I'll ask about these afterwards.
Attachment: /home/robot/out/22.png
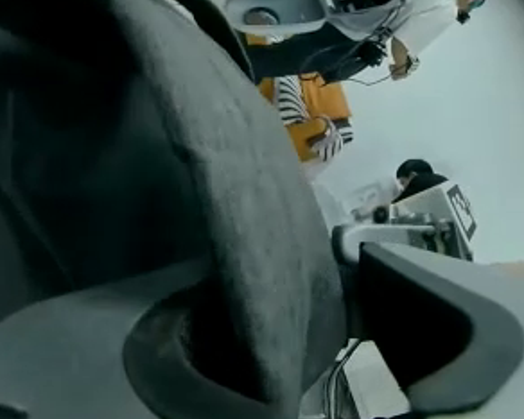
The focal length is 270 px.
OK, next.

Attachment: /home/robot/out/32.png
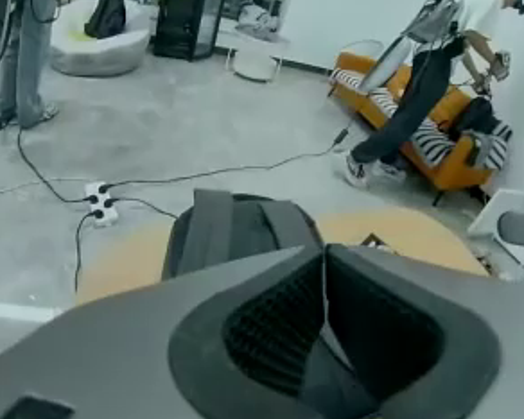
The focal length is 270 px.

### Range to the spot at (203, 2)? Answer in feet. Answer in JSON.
{"result_ft": 6.5}

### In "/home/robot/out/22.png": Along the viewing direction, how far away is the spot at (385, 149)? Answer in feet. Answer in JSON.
{"result_ft": 6.3}

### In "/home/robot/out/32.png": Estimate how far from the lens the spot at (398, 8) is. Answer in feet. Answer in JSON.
{"result_ft": 6.7}

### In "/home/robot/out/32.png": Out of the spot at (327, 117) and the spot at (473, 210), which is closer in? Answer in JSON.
{"result": "spot at (473, 210)"}

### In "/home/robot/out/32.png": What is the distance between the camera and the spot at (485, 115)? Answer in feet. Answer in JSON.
{"result_ft": 4.6}

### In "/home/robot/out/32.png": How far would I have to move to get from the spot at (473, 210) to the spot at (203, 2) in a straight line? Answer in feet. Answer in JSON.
{"result_ft": 9.4}

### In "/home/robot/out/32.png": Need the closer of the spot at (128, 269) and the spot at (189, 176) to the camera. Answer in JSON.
{"result": "spot at (128, 269)"}

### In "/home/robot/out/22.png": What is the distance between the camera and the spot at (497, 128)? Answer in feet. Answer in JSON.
{"result_ft": 4.9}

